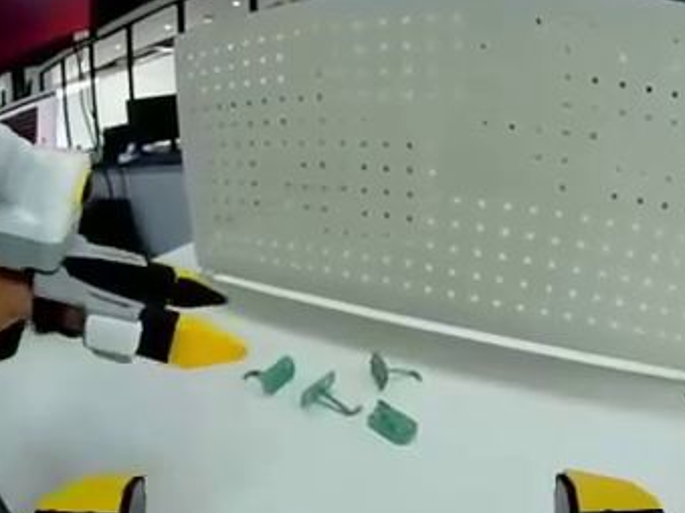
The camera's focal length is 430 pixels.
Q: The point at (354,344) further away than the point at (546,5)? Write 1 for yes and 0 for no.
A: 1
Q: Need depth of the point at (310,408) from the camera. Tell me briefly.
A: 35.8 cm.
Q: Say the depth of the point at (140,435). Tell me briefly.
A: It's about 32.2 cm away.
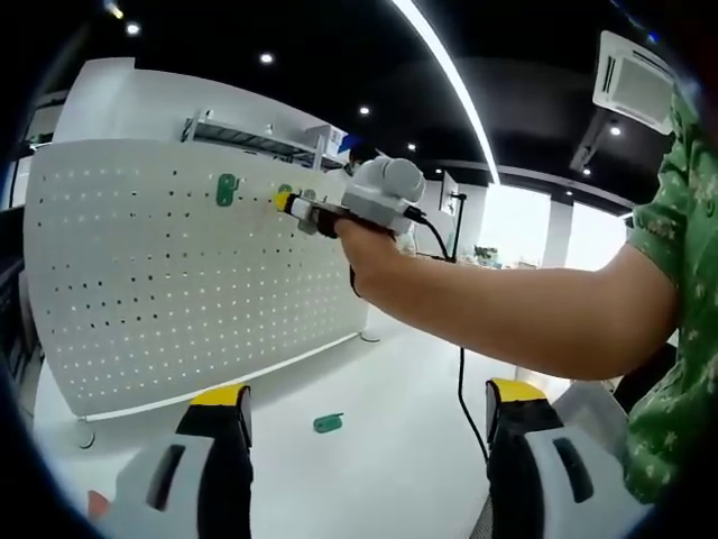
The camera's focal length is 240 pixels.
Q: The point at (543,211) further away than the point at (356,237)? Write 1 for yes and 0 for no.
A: 1
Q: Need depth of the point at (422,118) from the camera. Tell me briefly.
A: 316.6 cm.
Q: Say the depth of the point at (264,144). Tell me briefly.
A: It's about 220.9 cm away.
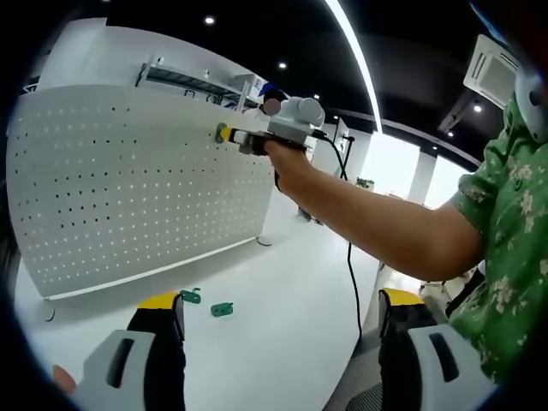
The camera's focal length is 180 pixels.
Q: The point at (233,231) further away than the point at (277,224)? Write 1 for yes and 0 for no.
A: 0
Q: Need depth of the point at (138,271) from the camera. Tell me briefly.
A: 28.6 cm.
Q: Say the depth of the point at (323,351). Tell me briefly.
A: It's about 25.6 cm away.
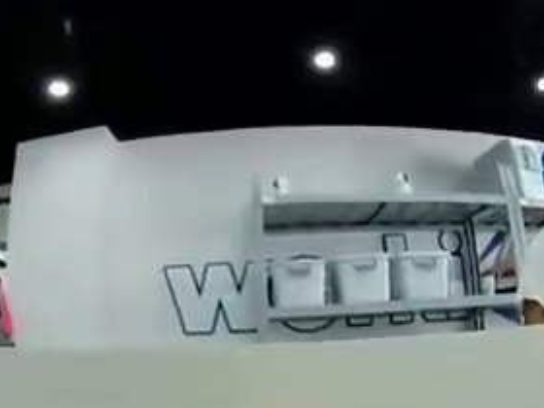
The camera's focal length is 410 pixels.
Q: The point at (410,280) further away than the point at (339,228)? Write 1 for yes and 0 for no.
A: 0
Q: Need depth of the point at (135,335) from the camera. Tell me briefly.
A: 234.8 cm.
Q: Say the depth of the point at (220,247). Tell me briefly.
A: It's about 257.9 cm away.
